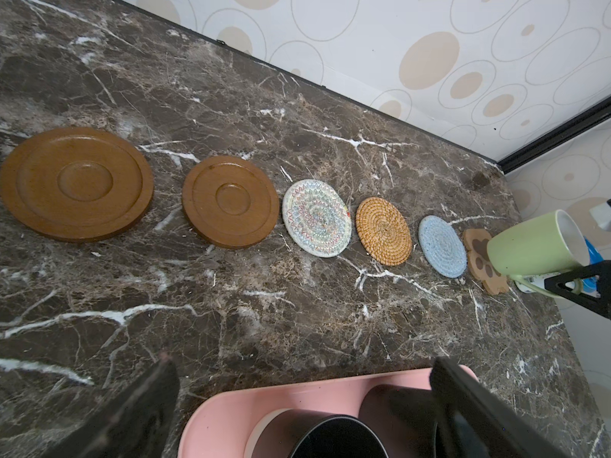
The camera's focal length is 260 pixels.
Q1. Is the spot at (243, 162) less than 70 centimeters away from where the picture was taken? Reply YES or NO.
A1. YES

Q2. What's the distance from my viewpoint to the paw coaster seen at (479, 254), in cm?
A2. 48.3

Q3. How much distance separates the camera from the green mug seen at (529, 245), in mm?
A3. 402

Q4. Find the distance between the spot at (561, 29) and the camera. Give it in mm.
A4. 443

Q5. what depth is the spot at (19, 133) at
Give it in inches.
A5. 9.3

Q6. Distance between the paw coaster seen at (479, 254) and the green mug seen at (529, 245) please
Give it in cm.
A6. 8.7

